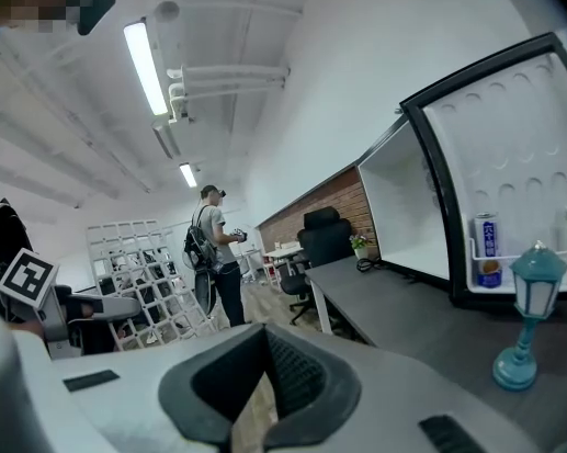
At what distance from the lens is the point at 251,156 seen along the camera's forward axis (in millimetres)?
3569

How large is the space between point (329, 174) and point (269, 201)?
5.922 feet

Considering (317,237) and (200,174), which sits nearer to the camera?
(317,237)

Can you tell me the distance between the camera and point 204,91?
156.0 cm

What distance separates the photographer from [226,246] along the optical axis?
1.59m

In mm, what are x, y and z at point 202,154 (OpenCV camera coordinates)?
(-1722, -1600, 3207)

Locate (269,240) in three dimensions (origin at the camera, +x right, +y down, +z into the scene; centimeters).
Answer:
(-36.3, 36.6, 421.0)

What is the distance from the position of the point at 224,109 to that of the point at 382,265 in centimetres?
292.9

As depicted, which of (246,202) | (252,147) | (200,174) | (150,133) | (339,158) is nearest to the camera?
(339,158)

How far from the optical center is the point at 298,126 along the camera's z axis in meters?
1.80

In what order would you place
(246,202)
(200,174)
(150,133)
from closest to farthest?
(150,133), (200,174), (246,202)

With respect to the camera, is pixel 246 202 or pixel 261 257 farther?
pixel 246 202

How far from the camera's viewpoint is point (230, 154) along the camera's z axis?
3.58 metres

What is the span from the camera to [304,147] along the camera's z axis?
1837mm

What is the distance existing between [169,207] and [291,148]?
405.7cm

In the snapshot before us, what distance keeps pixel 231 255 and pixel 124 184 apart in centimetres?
421.4

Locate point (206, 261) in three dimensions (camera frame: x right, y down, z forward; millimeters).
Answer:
(-730, 332, 1454)

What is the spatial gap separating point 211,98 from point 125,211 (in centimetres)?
410.1

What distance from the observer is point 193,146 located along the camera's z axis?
236.5 cm

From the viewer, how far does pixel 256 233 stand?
15.669 ft

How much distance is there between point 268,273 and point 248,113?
10.205 ft

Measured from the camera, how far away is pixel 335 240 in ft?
4.80

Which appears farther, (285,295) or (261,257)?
(261,257)
